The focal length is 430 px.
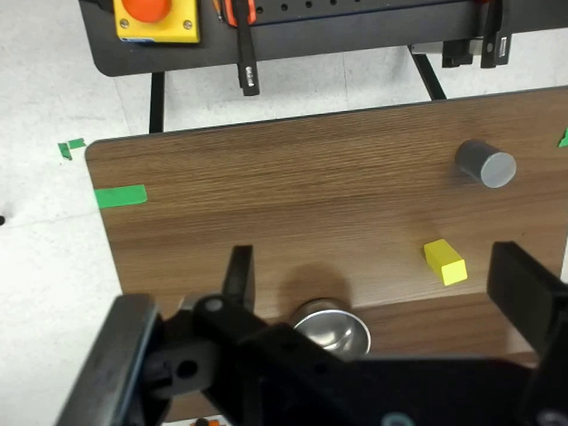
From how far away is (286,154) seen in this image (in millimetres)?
540

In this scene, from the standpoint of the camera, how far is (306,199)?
1.843ft

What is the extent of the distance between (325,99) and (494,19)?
0.779m

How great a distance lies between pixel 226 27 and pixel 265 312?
377 mm

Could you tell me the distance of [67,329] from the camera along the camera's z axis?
1.447 m

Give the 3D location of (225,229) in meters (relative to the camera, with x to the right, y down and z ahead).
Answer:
(-0.076, 0.022, 0.570)

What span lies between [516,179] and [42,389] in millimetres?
1638

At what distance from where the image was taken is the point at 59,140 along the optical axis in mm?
1200

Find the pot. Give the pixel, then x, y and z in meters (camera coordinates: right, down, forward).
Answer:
(335,332), at (0.075, 0.175, 0.635)

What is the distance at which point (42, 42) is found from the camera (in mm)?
1103

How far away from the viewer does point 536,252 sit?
62.6 centimetres

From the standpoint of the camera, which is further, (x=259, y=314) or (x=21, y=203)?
(x=21, y=203)

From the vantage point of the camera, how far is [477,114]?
540 mm

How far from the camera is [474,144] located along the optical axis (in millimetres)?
541

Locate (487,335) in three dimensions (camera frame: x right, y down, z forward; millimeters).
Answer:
(315, 190, 660)

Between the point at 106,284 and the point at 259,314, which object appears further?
the point at 106,284

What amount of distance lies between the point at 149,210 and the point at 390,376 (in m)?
0.504
